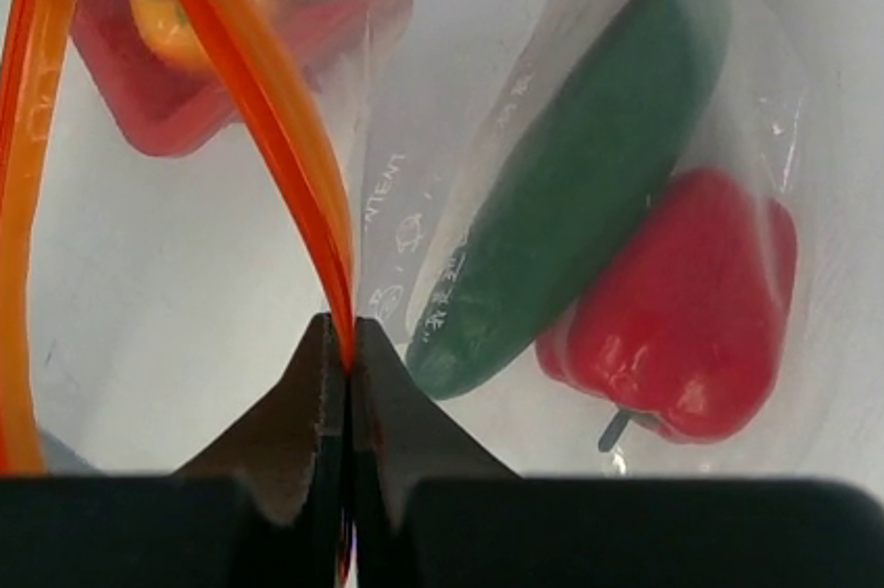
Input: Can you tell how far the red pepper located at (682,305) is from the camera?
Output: 0.266 m
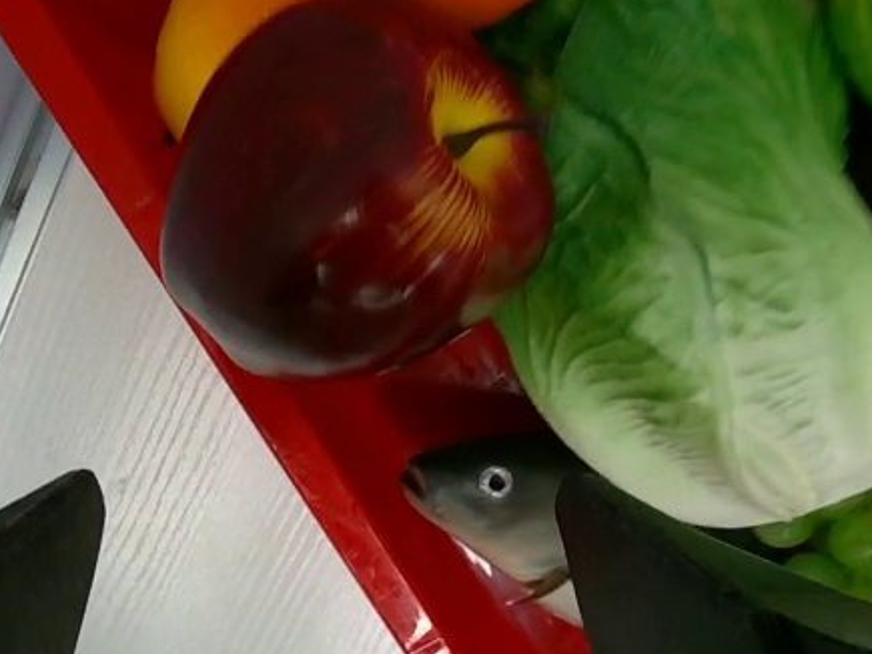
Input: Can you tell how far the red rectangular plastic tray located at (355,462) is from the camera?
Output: 0.224 m
